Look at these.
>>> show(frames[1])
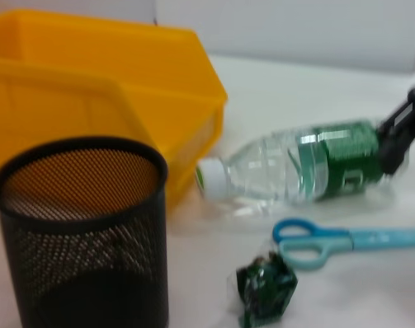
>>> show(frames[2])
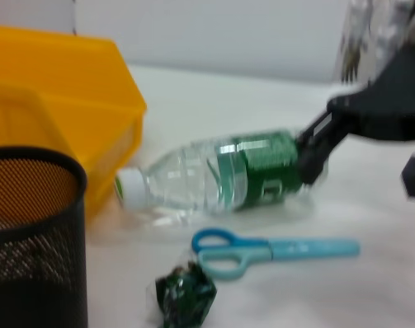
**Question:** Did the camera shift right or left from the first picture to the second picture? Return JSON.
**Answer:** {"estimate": "right"}

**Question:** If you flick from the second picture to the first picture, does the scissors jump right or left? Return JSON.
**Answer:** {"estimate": "right"}

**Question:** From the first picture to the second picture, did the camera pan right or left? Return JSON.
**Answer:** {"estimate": "right"}

